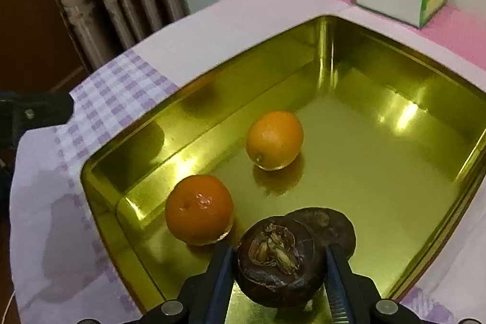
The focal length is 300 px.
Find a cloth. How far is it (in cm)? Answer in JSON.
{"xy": [151, 69], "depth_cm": 28.8}
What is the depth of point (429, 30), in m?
0.295
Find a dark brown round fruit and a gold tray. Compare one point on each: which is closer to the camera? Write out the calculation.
Dark brown round fruit: at (281, 258), depth ≈ 10.8 cm
Gold tray: at (403, 140), depth ≈ 20.3 cm
Compare the depths: 10.8 < 20.3
Answer: dark brown round fruit
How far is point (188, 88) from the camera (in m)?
0.186
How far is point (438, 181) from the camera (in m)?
0.182
